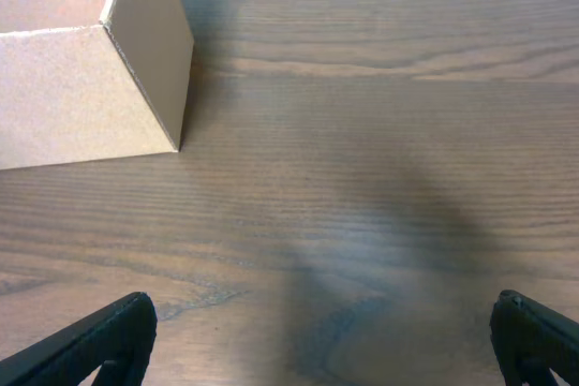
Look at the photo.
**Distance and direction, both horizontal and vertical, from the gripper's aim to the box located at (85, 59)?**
12.3 cm to the left / 5.9 cm up

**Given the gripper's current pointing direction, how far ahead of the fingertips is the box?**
11.9 cm

